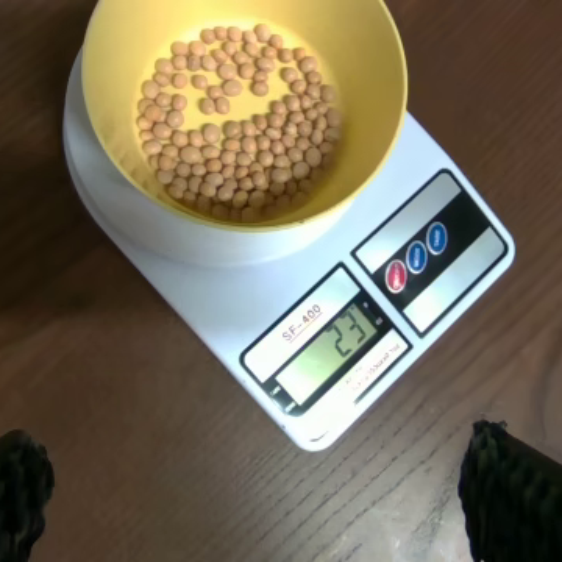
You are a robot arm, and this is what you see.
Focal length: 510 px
> How far would the fingers have to move in a straight line to touch the white scale at (x=380, y=314)?
a. 295 mm
b. 163 mm
b.
> Am I, at my fingertips, closer than 220 mm to the pale yellow bowl at (x=241, y=110)?
a. Yes
b. No
a.
